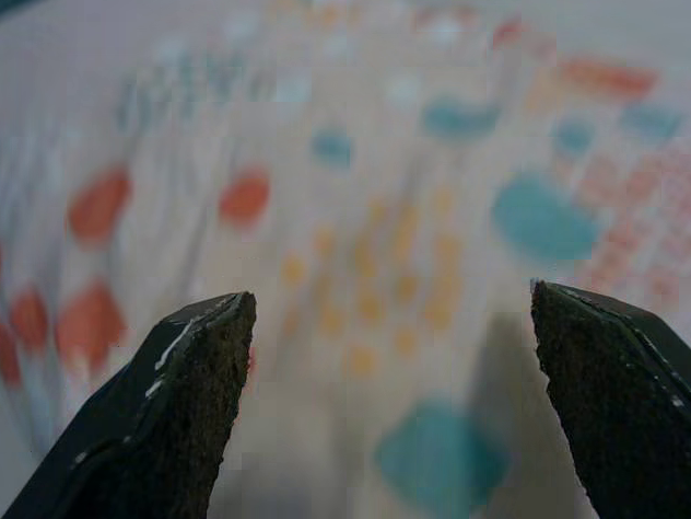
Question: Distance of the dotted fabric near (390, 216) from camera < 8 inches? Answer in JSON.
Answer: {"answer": true}

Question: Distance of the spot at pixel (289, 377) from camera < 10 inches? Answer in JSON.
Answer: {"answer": true}

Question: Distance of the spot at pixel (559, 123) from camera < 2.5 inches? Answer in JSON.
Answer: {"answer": false}

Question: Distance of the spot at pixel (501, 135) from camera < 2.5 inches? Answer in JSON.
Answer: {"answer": false}

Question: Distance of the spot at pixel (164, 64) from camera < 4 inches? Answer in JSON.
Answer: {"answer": false}

